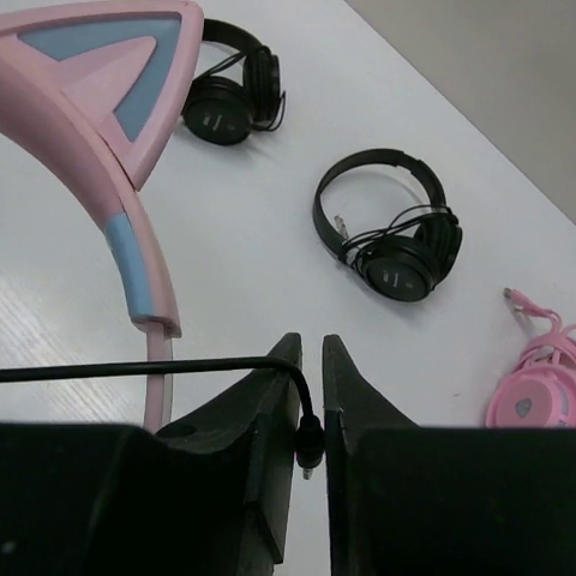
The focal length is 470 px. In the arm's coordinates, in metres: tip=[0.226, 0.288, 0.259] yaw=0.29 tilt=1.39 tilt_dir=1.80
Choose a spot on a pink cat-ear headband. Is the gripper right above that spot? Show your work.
Pink cat-ear headband: pixel (24, 71)
Where the gripper would land: (212, 460)
Gap right in the image ≈ -0.081 m
Gap up in the image ≈ 0.030 m
Image right, in the arm's axes = (cos(yaw), sin(yaw)) = (cos(0.29), sin(0.29)) = (0.958, 0.286)
Image up, in the arm's axes = (-sin(yaw), cos(yaw)) = (-0.286, 0.958)
Move = gap right × image right + gap up × image up = -0.081 × (0.958, 0.286) + 0.030 × (-0.286, 0.958) = (-0.086, 0.006) m
New position = tip + move = (0.226, 0.288) + (-0.086, 0.006) = (0.140, 0.294) m
Length of the move = √((-0.086)² + 0.006²) = 0.086 m
Lined up (within 0.02 m)? 0.086 ≥ 0.02, so no
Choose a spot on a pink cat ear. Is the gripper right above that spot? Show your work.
Pink cat ear: pixel (120, 59)
Where the gripper would land: (212, 460)
Gap right in the image ≈ -0.065 m
Gap up in the image ≈ 0.042 m
Image right, in the arm's axes = (cos(yaw), sin(yaw)) = (cos(0.29), sin(0.29)) = (0.958, 0.286)
Image up, in the arm's axes = (-sin(yaw), cos(yaw)) = (-0.286, 0.958)
Move = gap right × image right + gap up × image up = -0.065 × (0.958, 0.286) + 0.042 × (-0.286, 0.958) = (-0.074, 0.022) m
New position = tip + move = (0.226, 0.288) + (-0.074, 0.022) = (0.152, 0.310) m
Length of the move = √((-0.074)² + 0.022²) = 0.077 m
Lined up (within 0.02 m)? 0.077 ≥ 0.02, so no
